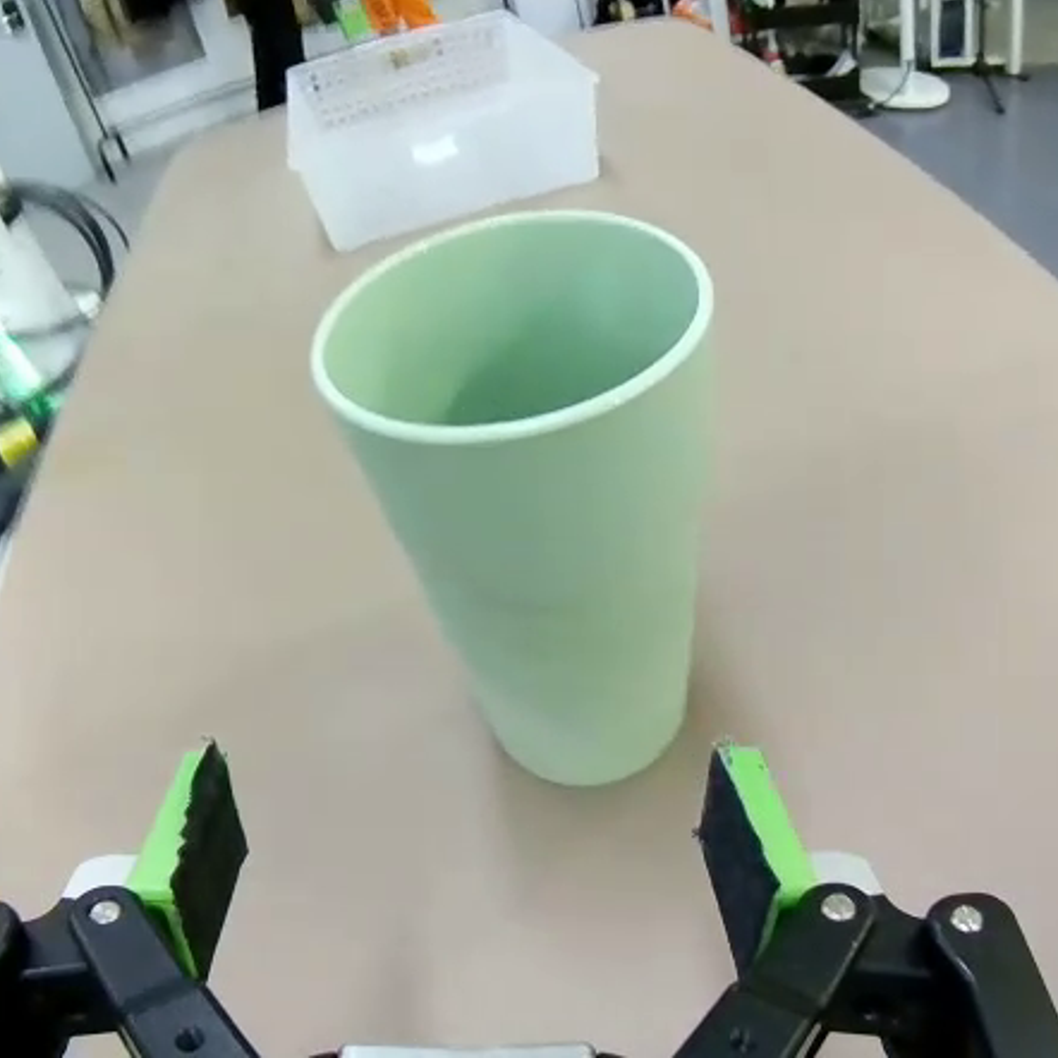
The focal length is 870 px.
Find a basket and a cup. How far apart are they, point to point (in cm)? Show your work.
Basket: at (441, 137), depth ~ 51.3 cm
Cup: at (534, 511), depth ~ 16.8 cm
Offset in the image plane ~ 23.9 cm
Depth offset = 51.3 - 16.8 = 34.5 cm
Total distance = sqrt(offset in the image plane**2 + depth offset**2) = sqrt(23.9**2 + 34.5**2) = 42.0 cm
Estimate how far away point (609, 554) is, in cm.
18.0
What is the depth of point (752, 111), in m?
0.614
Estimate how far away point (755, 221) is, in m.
0.491
